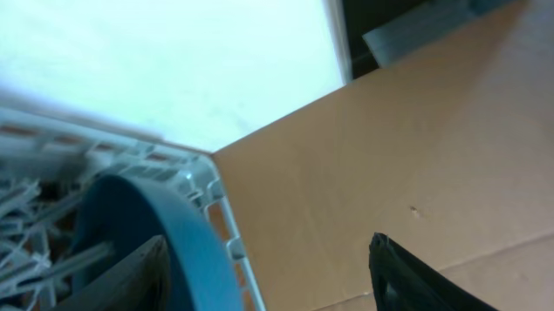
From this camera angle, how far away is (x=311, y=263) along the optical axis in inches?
23.37

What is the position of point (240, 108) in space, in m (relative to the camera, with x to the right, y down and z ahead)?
(-0.068, -0.087, 0.525)

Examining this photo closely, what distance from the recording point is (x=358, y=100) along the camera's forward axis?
23.49 inches

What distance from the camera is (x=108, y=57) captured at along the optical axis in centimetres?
28.9

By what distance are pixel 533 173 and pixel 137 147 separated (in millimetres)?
626

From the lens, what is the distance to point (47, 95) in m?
0.296

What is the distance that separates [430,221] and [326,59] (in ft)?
1.170

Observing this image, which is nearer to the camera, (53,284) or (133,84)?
(53,284)

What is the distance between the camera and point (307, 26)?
384 mm

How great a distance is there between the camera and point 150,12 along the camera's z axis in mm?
261

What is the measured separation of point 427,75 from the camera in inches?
21.94

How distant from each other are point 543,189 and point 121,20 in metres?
0.661

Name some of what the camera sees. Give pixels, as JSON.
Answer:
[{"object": "large dark-blue plate", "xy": [147, 217]}]

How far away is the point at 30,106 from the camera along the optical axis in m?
0.292

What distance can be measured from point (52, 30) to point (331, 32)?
13.75 inches

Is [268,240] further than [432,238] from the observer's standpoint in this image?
Yes

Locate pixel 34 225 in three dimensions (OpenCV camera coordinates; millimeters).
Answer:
(-229, 66, 264)

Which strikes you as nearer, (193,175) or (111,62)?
(111,62)
